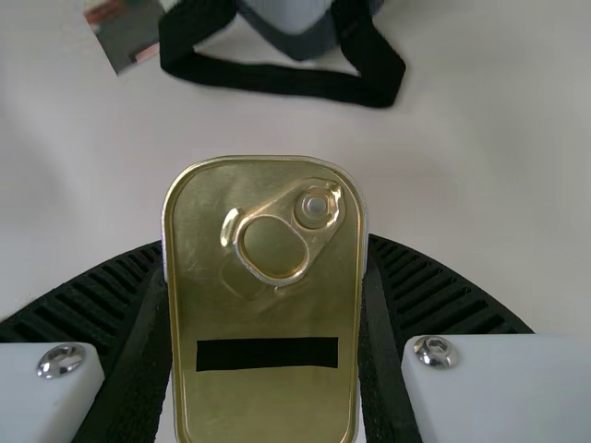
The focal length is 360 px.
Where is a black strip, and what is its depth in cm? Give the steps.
Pixel: (269, 354)
Edge pixels: (196, 355), (337, 351)
Apparent size = √((337 − 196)² + (355 − 351)²) = 141 px
Real size ≈ 3.8 cm
Depth = focal length × real size ÷ apparent size = 360 × 3.8 ÷ 141 = 9.7 cm
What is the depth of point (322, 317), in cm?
9.9
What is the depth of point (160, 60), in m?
0.261
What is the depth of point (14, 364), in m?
0.062
